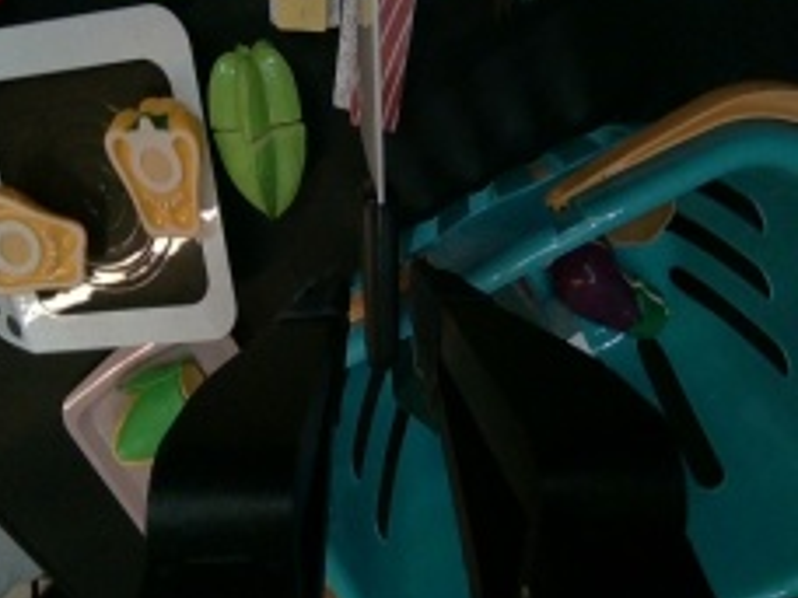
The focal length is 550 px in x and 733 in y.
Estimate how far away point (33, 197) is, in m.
0.329
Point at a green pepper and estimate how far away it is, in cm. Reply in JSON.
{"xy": [253, 103], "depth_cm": 29.1}
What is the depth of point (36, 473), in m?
0.451
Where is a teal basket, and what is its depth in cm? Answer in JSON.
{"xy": [726, 267], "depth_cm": 28.5}
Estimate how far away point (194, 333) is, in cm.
35.2
